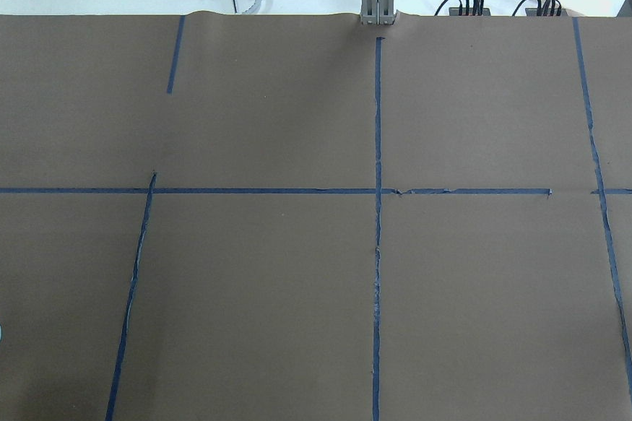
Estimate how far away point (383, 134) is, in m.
0.939
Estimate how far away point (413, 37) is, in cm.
102.1
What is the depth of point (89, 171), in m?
0.904
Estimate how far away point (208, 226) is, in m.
0.868
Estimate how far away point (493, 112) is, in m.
0.962
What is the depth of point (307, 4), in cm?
119.1
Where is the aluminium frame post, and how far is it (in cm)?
(376, 8), 99.2 cm
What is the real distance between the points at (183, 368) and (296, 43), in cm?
65.7
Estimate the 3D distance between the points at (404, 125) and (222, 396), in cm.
56.5
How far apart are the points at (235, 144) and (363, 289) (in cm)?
36.9
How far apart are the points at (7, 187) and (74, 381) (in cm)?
38.8
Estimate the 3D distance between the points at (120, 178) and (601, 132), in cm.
88.1
